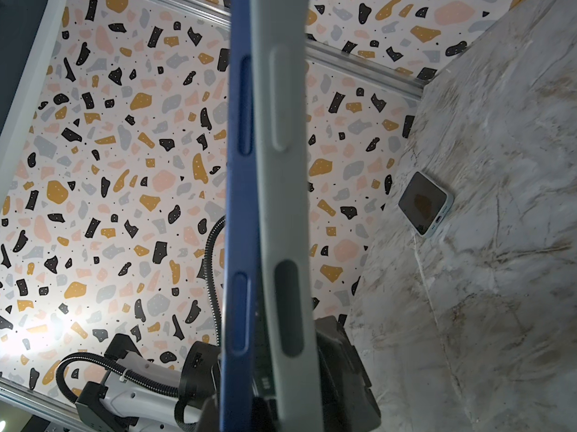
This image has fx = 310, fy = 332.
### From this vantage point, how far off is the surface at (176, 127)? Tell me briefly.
Looks like 808 millimetres.

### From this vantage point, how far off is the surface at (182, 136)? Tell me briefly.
Looks like 808 millimetres.

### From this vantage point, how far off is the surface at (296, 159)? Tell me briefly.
Looks like 60 millimetres.

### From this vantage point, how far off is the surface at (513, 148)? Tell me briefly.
Looks like 453 millimetres.

